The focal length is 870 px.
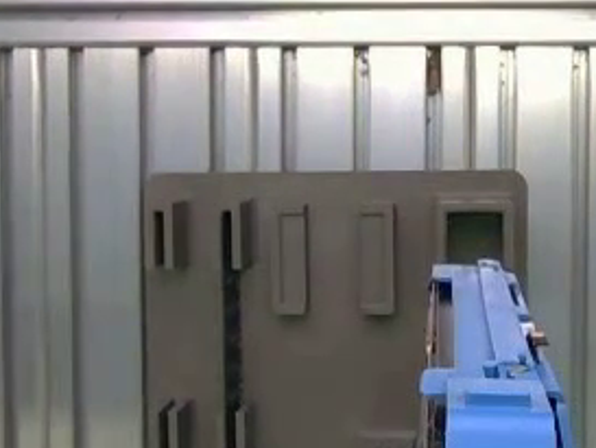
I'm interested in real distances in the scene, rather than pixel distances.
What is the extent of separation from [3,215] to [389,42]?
0.237 m

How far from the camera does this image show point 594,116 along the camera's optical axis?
1.473ft

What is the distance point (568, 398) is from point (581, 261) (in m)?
0.076

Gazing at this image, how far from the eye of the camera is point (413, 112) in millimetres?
466

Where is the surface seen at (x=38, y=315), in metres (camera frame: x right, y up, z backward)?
(-0.143, -0.050, -0.518)

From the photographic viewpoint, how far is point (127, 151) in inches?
19.64

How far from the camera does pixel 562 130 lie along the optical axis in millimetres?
453

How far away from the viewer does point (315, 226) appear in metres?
0.472

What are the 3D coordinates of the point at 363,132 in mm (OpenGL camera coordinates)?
(36, 51, -476)

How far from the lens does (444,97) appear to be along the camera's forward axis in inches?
18.21

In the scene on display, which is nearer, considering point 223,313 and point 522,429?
point 522,429

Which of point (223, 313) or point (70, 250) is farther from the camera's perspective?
point (70, 250)

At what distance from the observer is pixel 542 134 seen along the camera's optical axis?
455 millimetres

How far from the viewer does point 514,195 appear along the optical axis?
453 mm

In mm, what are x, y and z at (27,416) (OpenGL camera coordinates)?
(-150, -107, -525)

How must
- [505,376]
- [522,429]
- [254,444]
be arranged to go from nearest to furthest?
[522,429], [505,376], [254,444]

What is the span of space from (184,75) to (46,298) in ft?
0.483

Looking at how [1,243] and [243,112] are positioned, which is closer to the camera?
[243,112]

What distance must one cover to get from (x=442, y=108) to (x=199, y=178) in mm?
136

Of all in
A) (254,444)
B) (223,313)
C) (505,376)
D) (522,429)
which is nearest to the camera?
(522,429)

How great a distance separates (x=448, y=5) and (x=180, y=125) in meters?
0.162

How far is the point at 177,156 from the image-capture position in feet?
1.620

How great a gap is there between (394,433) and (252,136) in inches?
7.08
